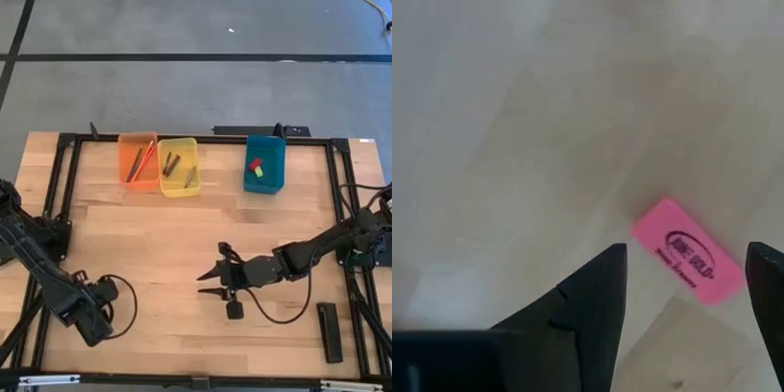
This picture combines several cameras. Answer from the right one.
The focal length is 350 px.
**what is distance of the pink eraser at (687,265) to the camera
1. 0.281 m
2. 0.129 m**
2

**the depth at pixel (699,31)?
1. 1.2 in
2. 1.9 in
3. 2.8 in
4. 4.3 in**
4

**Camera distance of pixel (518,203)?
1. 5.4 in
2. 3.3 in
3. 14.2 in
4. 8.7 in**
1

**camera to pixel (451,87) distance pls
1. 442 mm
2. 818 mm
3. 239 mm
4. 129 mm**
4

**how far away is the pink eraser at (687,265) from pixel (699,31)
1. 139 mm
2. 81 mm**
2

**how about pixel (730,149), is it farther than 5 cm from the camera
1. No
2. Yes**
2

